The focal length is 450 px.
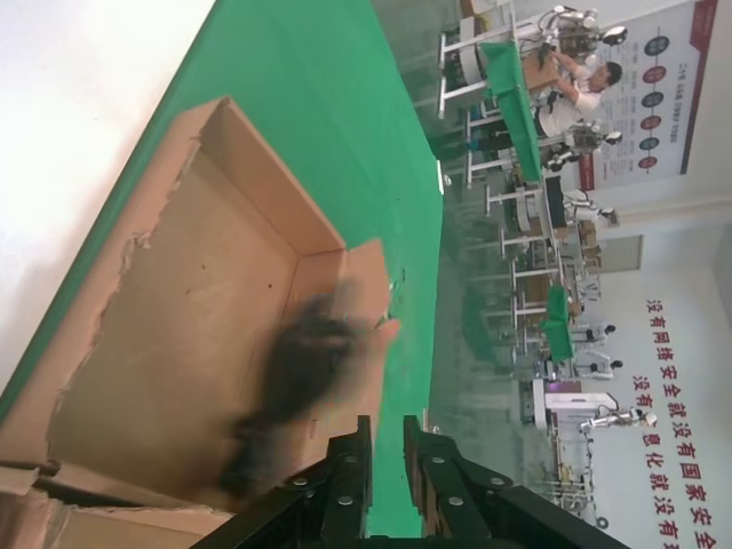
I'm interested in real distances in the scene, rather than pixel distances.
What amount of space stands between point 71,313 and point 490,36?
4589 millimetres

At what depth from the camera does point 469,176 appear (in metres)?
4.432

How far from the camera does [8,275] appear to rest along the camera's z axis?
212mm

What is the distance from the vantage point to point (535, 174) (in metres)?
4.008

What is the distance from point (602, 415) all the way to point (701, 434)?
3.733ft

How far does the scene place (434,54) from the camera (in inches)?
163.23

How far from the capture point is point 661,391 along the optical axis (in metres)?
5.175

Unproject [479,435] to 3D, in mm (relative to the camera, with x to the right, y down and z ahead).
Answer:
(917, 1305, 3668)

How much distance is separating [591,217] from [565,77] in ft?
7.163

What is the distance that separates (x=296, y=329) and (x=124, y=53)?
237 mm

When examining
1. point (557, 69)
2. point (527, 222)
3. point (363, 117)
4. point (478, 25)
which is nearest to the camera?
point (363, 117)

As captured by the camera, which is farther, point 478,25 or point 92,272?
point 478,25

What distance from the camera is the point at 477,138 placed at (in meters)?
4.265

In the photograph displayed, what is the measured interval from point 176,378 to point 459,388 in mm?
3291

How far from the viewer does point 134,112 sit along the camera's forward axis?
29.0 cm

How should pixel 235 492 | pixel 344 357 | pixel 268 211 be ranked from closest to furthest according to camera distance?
pixel 235 492, pixel 268 211, pixel 344 357

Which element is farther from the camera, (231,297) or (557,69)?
(557,69)

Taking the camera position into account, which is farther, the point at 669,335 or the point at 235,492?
the point at 669,335

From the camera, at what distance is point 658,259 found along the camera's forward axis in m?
5.754

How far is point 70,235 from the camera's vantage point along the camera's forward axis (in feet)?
0.793

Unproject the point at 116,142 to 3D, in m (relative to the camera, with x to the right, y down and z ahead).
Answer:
(-0.156, -0.083, 0.275)

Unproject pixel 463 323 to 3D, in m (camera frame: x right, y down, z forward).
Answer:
(0.791, 0.387, 3.710)

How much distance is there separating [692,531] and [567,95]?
15.056 feet
